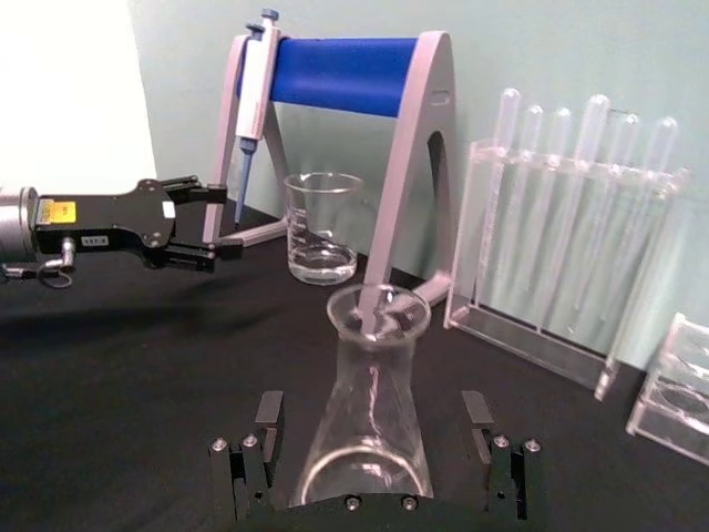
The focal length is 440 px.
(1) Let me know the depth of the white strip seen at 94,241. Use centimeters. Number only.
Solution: 33.1
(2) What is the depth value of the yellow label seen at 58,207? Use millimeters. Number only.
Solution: 328
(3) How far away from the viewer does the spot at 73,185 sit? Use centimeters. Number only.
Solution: 93.9
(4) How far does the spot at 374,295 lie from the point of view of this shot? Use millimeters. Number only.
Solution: 208
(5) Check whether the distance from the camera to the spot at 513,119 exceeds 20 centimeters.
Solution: Yes
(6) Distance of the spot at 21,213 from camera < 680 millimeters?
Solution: Yes
